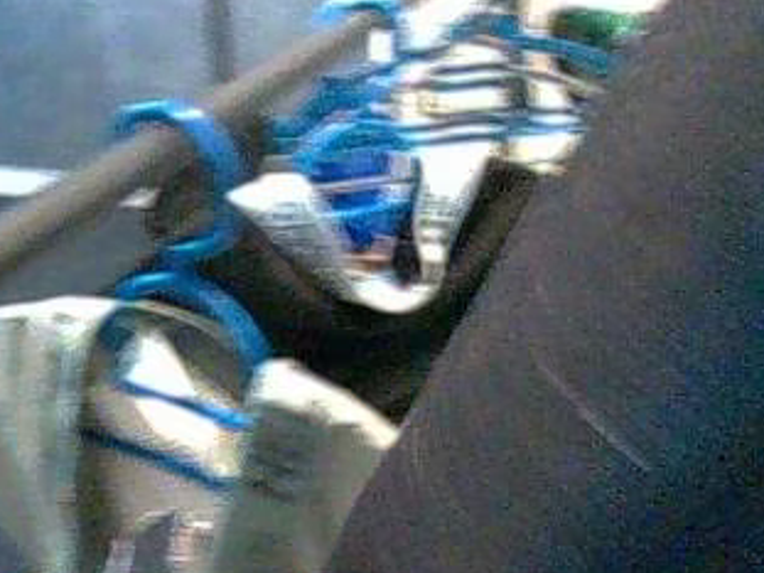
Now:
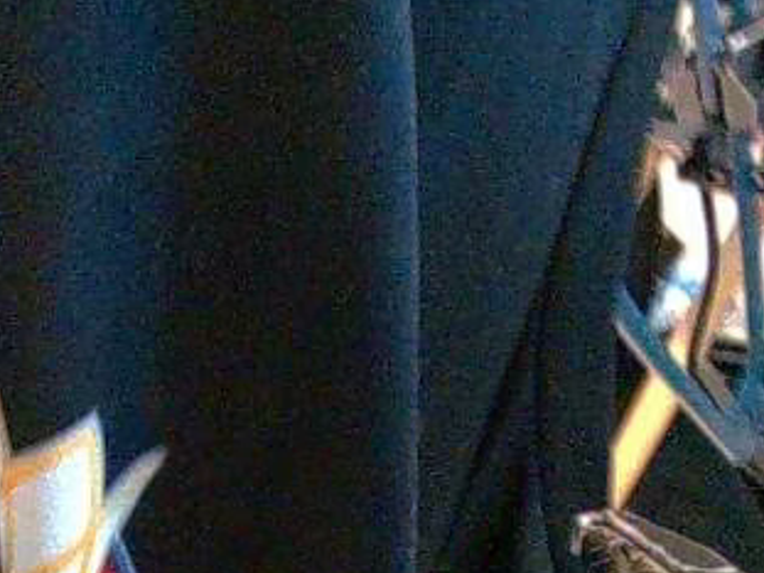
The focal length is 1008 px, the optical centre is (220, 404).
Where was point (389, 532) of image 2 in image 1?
moved
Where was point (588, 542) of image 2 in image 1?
on the gripper
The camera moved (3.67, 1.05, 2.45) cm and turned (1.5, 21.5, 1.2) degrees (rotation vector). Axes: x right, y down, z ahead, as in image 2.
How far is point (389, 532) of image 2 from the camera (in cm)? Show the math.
Match in image 1: it moved, so can't triangulate
Estimated depth ≈ 10.5 cm
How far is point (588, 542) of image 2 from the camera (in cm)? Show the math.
Match in image 1: it moves with the camera, so can't triangulate
Estimated depth ≈ 11.0 cm
